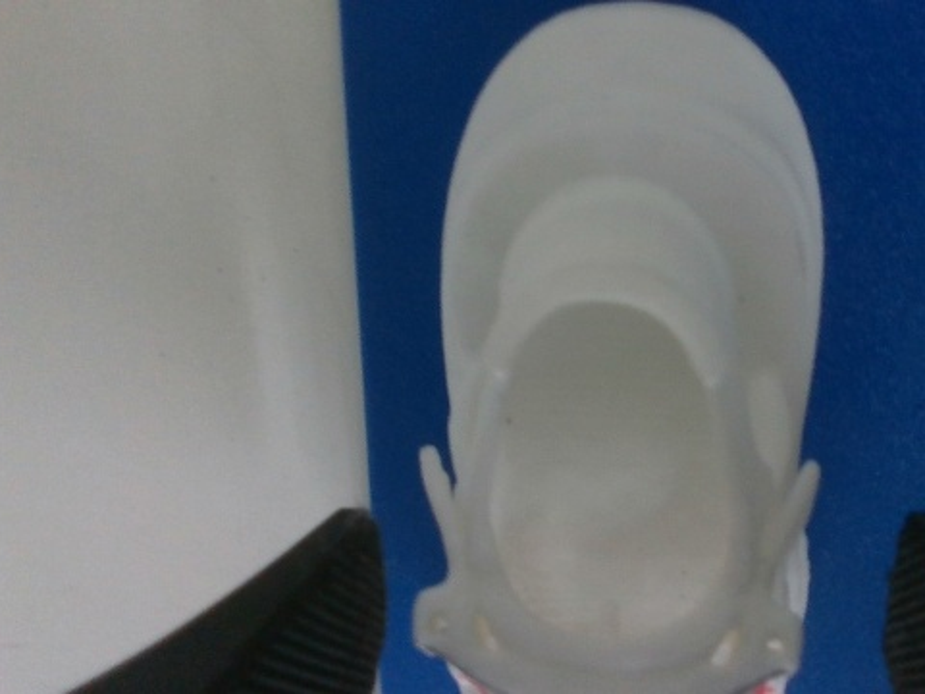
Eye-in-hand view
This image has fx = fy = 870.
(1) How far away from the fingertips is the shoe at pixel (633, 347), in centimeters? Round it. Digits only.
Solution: 4
